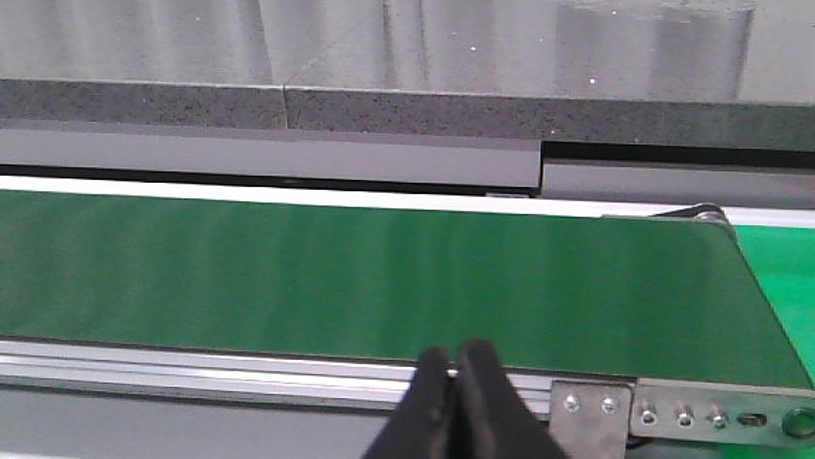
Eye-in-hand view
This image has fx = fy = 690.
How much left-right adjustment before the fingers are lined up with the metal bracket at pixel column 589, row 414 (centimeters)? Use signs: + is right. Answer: 5.7
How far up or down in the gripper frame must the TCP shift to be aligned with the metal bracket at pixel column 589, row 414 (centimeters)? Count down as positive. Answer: 11.9
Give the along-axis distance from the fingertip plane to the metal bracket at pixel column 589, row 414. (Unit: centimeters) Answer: 15.4
